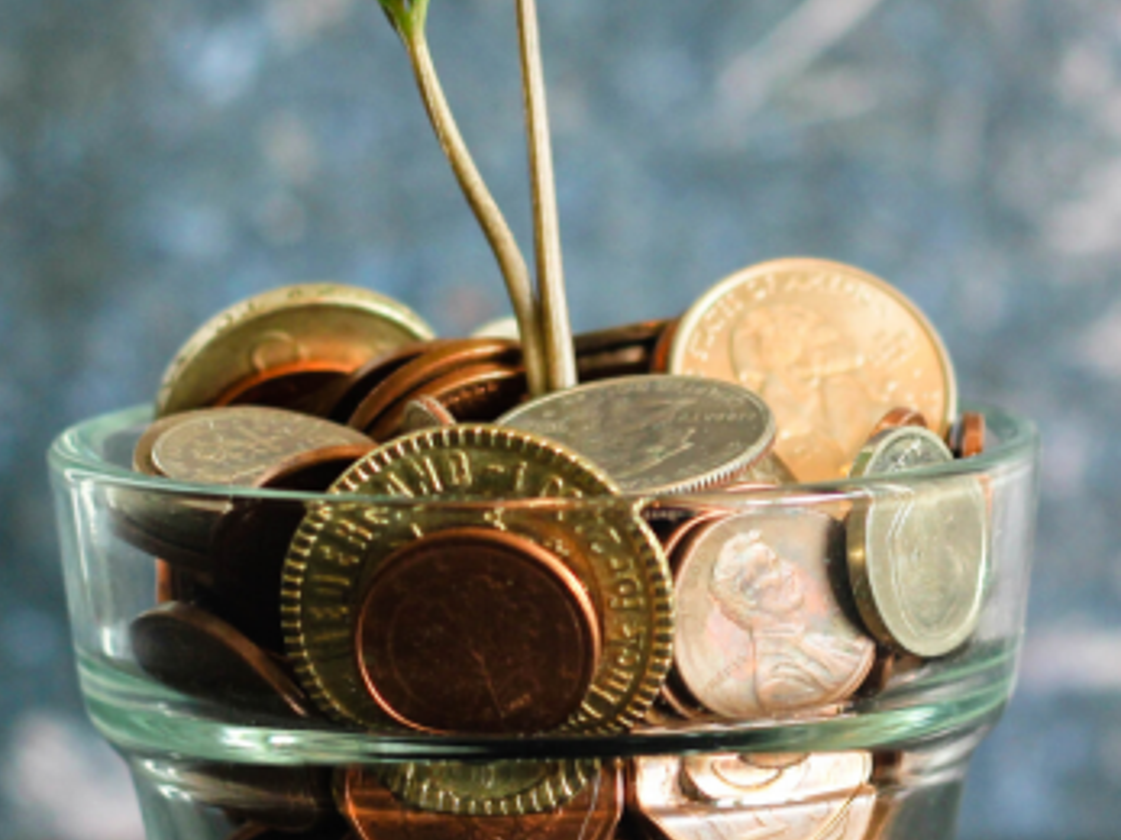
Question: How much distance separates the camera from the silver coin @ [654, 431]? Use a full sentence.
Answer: The range from the camera to the silver coin @ [654, 431] is 0.316 meters.

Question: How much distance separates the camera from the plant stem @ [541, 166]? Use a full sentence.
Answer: The range from the camera to the plant stem @ [541, 166] is 0.336 meters.

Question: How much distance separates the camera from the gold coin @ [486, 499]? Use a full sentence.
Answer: The range from the camera to the gold coin @ [486, 499] is 0.308 meters.

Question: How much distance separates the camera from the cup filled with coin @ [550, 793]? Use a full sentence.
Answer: The range from the camera to the cup filled with coin @ [550, 793] is 0.313 meters.

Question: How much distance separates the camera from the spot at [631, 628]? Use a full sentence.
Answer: The range from the camera to the spot at [631, 628] is 0.307 meters.

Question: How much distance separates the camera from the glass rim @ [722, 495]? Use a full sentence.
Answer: The range from the camera to the glass rim @ [722, 495] is 0.310 meters.

